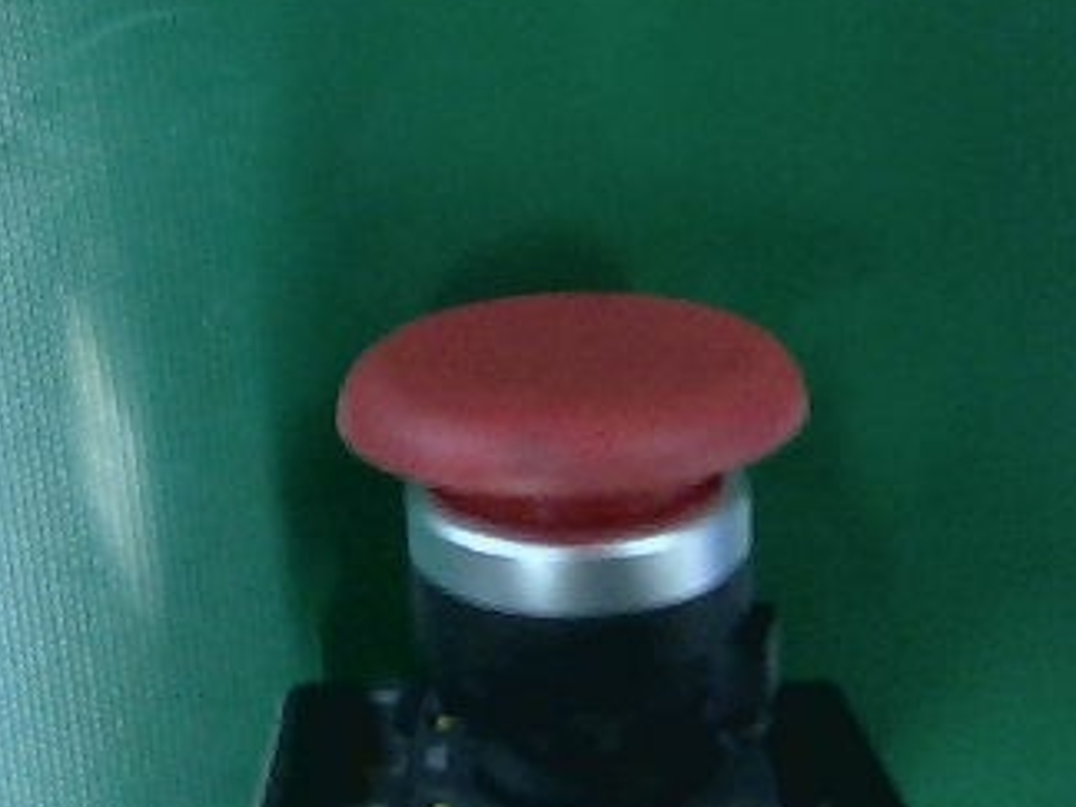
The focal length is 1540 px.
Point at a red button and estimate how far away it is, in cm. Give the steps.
Pixel: (569, 416)
Edges: (340, 416), (805, 416)
Apparent span = 805 − 340 = 465 px
Actual span ≈ 4.1 cm
Distance = focal length × actual span ÷ apparent span = 1540 × 4.1 ÷ 465 = 13.6 cm
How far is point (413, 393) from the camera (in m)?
0.134
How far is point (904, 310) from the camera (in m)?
0.154
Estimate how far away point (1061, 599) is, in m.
0.160
